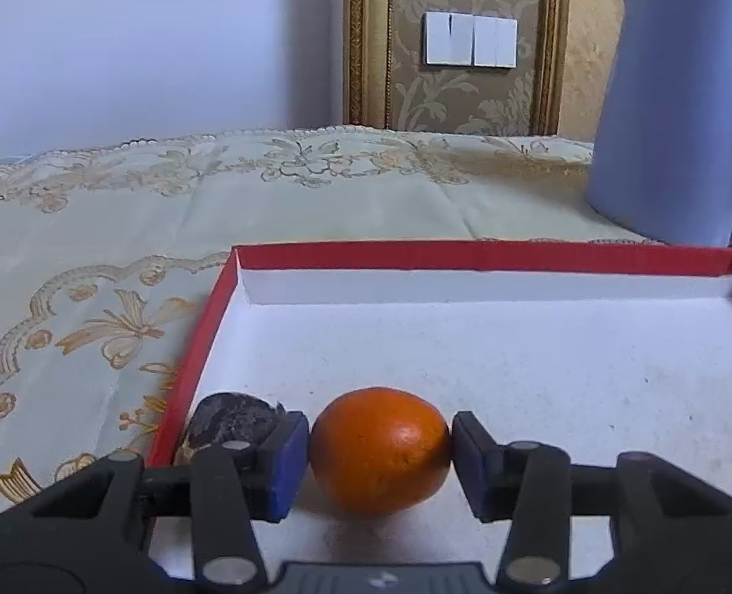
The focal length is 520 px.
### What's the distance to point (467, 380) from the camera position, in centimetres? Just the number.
22.4

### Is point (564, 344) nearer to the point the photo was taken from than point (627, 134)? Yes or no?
yes

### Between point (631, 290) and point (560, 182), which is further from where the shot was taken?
point (560, 182)

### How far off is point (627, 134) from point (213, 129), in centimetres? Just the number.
69.0

